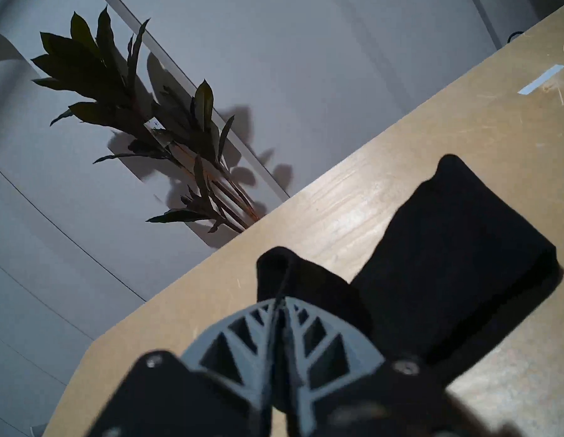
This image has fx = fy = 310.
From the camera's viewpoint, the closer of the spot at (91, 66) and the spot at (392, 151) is the spot at (392, 151).
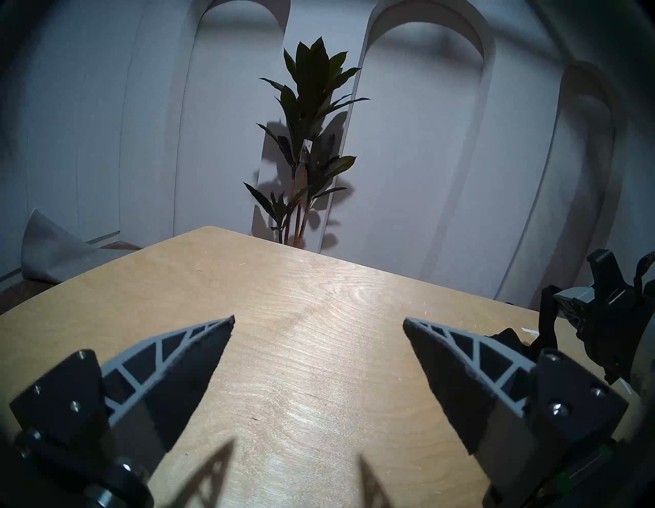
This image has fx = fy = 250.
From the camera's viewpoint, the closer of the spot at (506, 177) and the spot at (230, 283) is the spot at (230, 283).
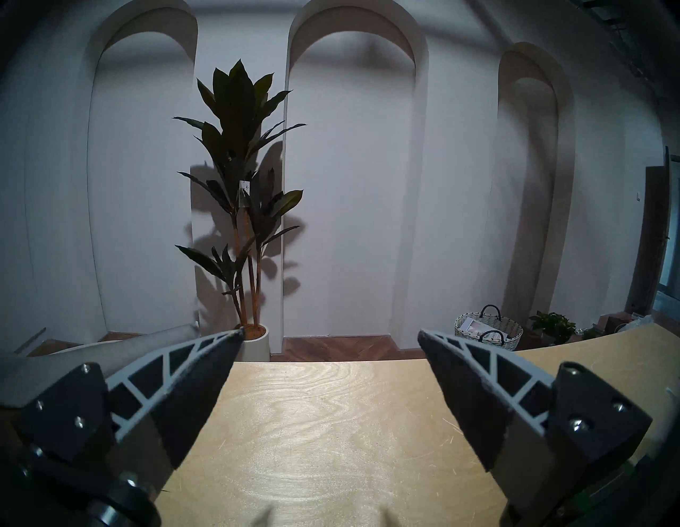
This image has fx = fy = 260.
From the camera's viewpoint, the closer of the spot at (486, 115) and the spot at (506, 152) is the spot at (486, 115).
